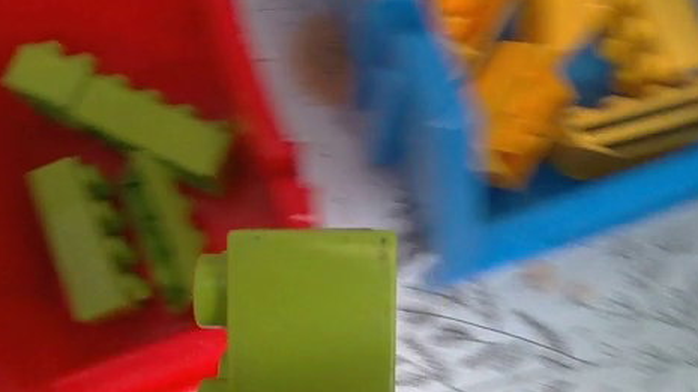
Is the green lego at pixel (69, 188) narrow enough for a 0.072 metres grip? -> Yes.
Across the image, toward the green lego at pixel (69, 188), which way does the blue bin at pixel (419, 119) need to go? Left or right? -> Left.
To reach the green lego at pixel (69, 188), which is stationary, would the blue bin at pixel (419, 119) move closer to the camera or farther from the camera? -> Farther.
If the robot picked up the green lego at pixel (69, 188), which way would it have to carry it in the image to reach the blue bin at pixel (419, 119), down or up? -> Up.
